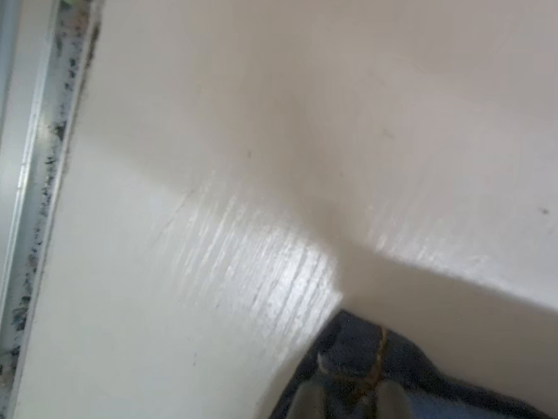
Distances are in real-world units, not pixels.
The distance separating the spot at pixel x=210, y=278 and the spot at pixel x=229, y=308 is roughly 0.010 m.
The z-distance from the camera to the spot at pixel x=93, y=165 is 0.118 m.
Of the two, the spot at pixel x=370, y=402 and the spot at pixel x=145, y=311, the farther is the spot at pixel x=145, y=311.
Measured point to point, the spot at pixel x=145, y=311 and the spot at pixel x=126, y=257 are 0.017 m apart.
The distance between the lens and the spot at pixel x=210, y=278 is 0.124 m.
